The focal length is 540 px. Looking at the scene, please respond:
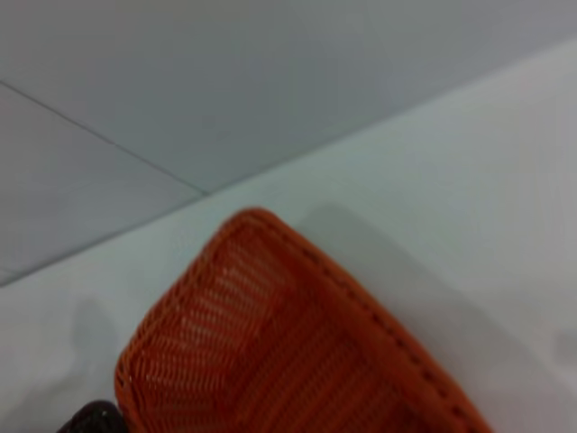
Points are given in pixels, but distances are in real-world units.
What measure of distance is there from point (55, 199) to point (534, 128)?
484 millimetres

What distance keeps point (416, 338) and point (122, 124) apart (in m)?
0.321

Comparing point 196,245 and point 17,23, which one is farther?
point 196,245

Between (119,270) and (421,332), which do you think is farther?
(119,270)

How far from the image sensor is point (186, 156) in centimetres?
55.1

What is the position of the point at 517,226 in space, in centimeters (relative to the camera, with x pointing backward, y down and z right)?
(-40.3, 0.7, 16.4)

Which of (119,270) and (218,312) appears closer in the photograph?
(218,312)

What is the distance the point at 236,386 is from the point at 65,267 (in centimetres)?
34.6

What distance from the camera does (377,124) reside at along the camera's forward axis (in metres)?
0.517

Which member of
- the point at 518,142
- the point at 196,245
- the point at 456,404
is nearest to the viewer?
the point at 456,404

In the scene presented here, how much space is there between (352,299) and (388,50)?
0.684 ft

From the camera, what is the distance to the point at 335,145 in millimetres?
537

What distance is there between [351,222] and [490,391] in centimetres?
18.1

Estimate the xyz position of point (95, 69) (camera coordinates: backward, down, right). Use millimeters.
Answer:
(-448, -120, -162)

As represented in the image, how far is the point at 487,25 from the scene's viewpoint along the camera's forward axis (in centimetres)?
42.9

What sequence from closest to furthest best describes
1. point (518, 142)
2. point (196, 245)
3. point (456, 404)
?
point (456, 404) < point (518, 142) < point (196, 245)

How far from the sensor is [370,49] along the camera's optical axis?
443 mm

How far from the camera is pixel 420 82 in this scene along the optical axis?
47.5cm

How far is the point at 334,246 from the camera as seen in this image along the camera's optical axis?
0.487 meters

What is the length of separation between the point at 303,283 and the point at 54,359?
1.189ft

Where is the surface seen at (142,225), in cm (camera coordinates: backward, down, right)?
(-65.9, 0.9, -18.3)

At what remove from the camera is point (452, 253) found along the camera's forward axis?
423 millimetres

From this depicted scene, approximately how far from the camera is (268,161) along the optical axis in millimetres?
565
